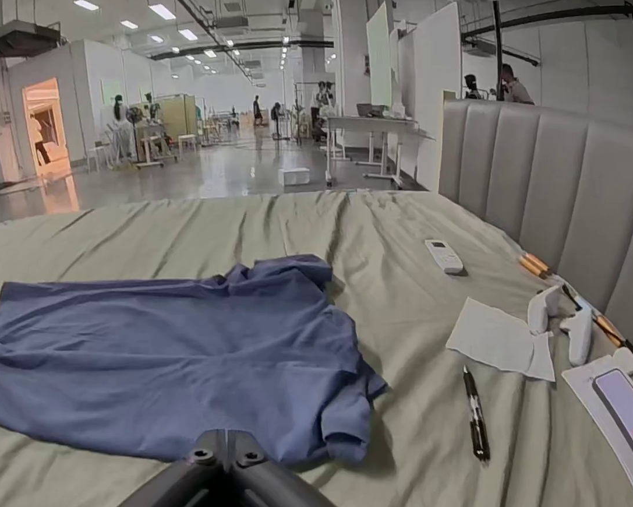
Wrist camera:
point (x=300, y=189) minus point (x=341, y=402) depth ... 2.94 m.
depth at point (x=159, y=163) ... 5.01 m.
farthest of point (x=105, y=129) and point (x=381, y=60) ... Point (x=105, y=129).
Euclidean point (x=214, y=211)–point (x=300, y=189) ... 2.38 m.
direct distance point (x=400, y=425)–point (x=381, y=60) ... 4.42 m.
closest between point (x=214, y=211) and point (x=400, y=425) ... Point (x=400, y=425).
